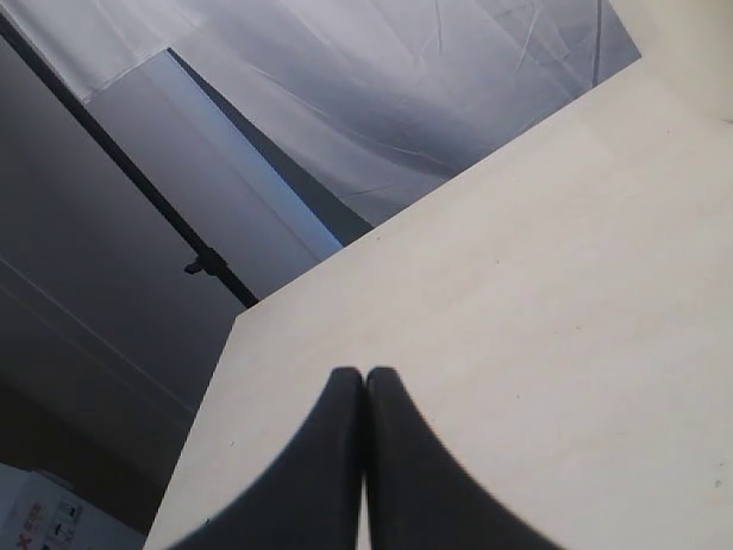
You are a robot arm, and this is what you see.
1. From where the camera is, is the spot at pixel 690,269 the more distant one compared to the spot at pixel 160,222? Reply YES or NO.
NO
2. The spot at pixel 646,387 vs the spot at pixel 45,313: is the first one farther from the camera? Reply YES or NO.
NO
3. How far does the camera sit from the spot at pixel 578,24? Measure in centimetres. Digits only.
73.1
4. So how far away from us is the spot at pixel 69,537 in this picture? Measure in centimetres. Digits only.
121.8
5. What's the camera's distance to the spot at pixel 29,338? Measure in centimetres. Digits only.
131.9
6. Give the 3D distance separating the spot at pixel 646,387 and the spot at pixel 160,222. Measure in centimetres. Digits only.
96.0
